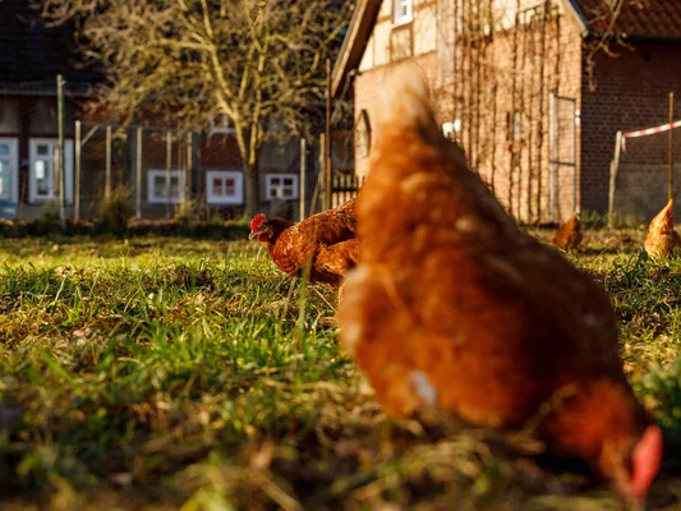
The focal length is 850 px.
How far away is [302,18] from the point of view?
2206 centimetres

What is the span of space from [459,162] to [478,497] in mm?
944

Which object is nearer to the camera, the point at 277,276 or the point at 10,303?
the point at 10,303

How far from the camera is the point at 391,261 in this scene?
6.97 feet

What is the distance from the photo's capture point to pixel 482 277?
203cm

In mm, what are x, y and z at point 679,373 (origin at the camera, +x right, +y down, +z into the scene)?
(1022, 357, 2558)

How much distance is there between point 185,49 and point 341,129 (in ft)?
19.6

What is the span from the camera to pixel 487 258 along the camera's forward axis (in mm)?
2066

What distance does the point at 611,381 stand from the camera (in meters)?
2.01

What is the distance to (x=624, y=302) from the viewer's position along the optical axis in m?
4.60

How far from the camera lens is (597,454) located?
6.15ft

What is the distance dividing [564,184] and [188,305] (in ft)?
45.8

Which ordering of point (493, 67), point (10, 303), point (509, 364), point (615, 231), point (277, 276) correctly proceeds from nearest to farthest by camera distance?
point (509, 364), point (10, 303), point (277, 276), point (615, 231), point (493, 67)

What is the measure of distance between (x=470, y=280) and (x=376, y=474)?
50 centimetres

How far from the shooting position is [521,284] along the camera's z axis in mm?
2047

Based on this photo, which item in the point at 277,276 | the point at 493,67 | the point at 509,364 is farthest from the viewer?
the point at 493,67

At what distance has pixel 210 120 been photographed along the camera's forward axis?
23.0m

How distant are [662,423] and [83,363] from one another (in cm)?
204

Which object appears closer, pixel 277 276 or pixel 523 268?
pixel 523 268

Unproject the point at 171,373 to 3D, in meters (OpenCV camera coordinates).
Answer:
(-0.56, 0.39, 2.81)

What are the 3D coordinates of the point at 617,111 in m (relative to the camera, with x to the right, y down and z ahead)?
(5.55, -2.88, 16.96)

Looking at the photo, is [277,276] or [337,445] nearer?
[337,445]

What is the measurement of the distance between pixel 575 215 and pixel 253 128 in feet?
46.7
